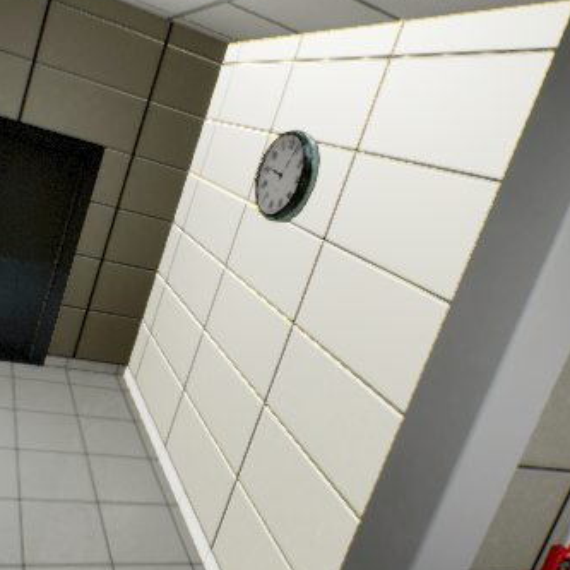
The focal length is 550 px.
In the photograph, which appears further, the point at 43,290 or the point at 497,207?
the point at 43,290

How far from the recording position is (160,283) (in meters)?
5.01

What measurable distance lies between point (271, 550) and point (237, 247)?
187 cm

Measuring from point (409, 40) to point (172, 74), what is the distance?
2.46 metres

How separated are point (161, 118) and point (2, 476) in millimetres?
3068

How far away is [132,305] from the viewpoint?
5.12 metres

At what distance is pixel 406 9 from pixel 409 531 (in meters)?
2.25

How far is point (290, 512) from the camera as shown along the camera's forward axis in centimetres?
291

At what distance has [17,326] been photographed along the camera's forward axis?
4764 millimetres

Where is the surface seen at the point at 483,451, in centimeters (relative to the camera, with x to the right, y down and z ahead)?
(68, 58, 219)

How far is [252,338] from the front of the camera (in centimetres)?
349

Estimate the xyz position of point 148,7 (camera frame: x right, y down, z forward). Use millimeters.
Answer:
(-1093, -2222, 4083)

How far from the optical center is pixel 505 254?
213 cm

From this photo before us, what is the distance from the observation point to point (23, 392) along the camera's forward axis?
4336mm

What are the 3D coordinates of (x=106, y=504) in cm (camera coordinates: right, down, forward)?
(-118, 143, 358)

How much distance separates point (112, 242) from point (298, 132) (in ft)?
7.51

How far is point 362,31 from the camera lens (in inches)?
122

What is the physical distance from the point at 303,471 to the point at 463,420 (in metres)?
1.00

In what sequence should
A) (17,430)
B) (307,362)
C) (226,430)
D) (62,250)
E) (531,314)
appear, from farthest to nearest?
(62,250) > (17,430) > (226,430) > (307,362) > (531,314)

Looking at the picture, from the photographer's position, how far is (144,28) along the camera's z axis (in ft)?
14.1

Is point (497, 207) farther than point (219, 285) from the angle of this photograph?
No

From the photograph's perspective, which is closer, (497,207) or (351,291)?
(497,207)

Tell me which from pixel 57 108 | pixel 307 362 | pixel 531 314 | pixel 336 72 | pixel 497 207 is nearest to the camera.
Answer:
pixel 531 314
